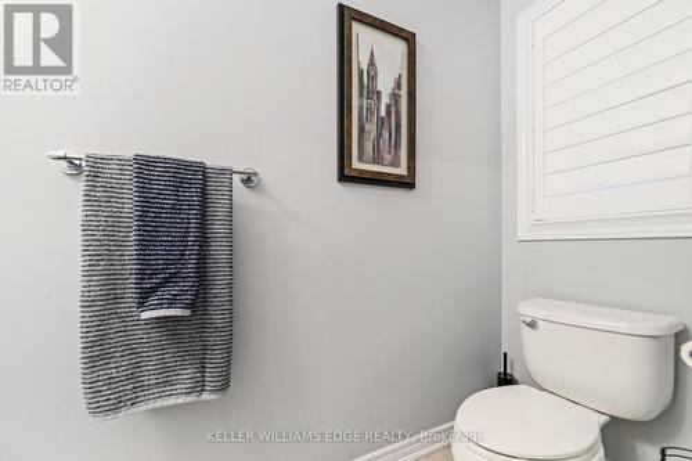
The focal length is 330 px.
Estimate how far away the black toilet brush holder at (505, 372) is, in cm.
158.2
